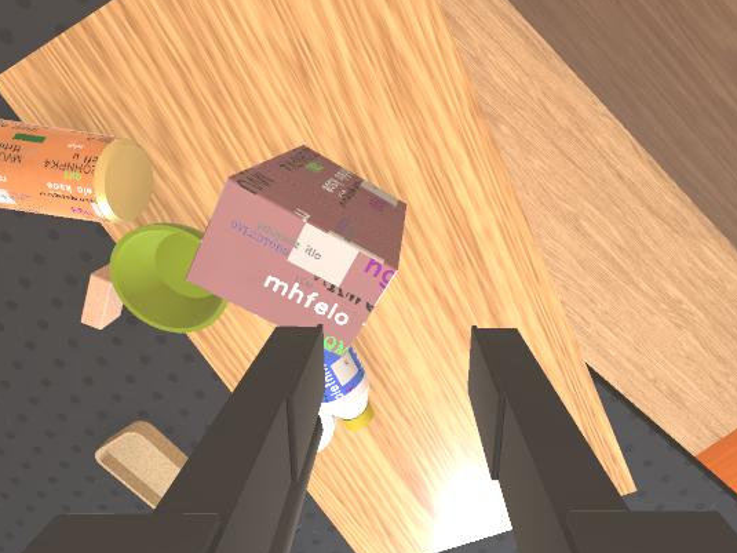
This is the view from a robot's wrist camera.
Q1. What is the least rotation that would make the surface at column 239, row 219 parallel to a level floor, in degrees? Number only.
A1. 0

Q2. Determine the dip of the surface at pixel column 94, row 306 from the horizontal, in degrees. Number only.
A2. 0

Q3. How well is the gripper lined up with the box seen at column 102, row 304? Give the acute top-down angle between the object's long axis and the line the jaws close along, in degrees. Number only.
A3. 66

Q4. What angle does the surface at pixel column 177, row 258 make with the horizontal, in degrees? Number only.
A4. 0

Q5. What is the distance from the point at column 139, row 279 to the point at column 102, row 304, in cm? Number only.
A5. 3.9

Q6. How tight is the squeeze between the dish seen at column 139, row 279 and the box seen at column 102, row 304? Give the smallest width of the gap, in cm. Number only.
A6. 1.1

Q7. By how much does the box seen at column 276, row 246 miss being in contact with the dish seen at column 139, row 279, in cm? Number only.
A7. 4.5

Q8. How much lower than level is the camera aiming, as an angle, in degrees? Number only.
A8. 65

